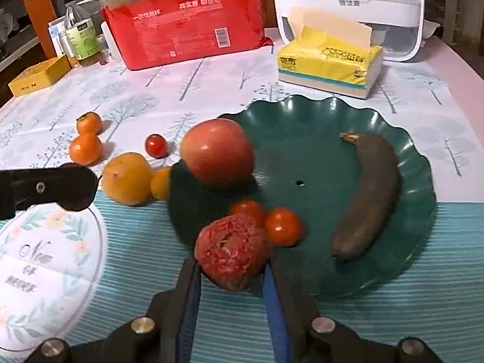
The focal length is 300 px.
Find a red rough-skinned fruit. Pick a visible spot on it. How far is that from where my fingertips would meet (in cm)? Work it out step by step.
Where the fingertips would meet: at (233, 271), depth ≈ 12.9 cm
Red rough-skinned fruit: at (232, 253), depth ≈ 10.7 cm
Ahead = object depth - fingertip depth = 10.7 - 12.9 = -2.2 cm
Right of the fingertips ≈ 0.0 cm
Down from the fingertips ≈ -1.3 cm
Total distance = √(ahead² + right² + down²) = √((-2.2)² + 0.0² + (-1.3)²) = 2.6 cm
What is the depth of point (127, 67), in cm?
57.1
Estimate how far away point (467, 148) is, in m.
0.272
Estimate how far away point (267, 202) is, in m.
0.265
